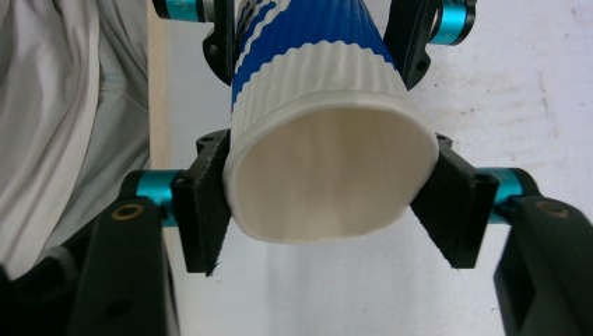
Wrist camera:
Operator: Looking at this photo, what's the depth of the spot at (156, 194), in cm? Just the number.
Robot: 7.4
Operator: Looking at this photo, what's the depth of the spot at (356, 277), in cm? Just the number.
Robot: 19.2
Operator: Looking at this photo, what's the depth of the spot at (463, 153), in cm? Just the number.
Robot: 20.5
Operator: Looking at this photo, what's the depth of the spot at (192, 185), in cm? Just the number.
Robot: 6.9
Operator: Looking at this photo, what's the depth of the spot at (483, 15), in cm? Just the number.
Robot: 21.6
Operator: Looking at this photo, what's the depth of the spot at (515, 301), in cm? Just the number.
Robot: 6.6
